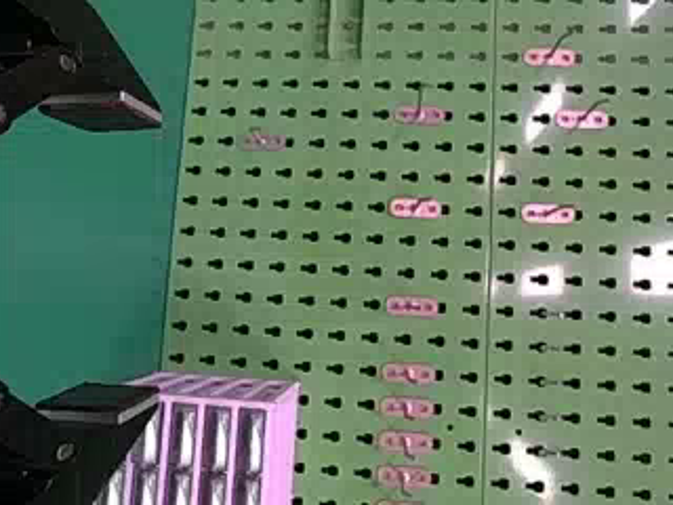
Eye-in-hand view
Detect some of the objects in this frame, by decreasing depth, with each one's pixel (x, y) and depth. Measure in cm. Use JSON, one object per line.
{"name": "pink pegboard hook", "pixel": [255, 139], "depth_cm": 73.1}
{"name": "pink pegboard hook", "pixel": [535, 57], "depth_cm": 71.5}
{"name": "pink pegboard hook", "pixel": [425, 116], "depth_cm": 71.5}
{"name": "pink pegboard hook", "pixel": [566, 118], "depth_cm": 70.1}
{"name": "pink pegboard hook", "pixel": [404, 207], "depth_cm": 70.1}
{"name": "pink pegboard hook", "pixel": [396, 306], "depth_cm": 69.3}
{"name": "pink pegboard hook", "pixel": [537, 213], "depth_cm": 68.9}
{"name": "pink pegboard hook", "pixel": [392, 373], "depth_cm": 68.2}
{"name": "pink pegboard hook", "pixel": [413, 409], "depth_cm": 67.2}
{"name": "pink pegboard hook", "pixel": [413, 445], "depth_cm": 66.8}
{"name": "pink pegboard hook", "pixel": [404, 478], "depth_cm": 66.5}
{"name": "purple plastic rack", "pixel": [211, 440], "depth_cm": 53.9}

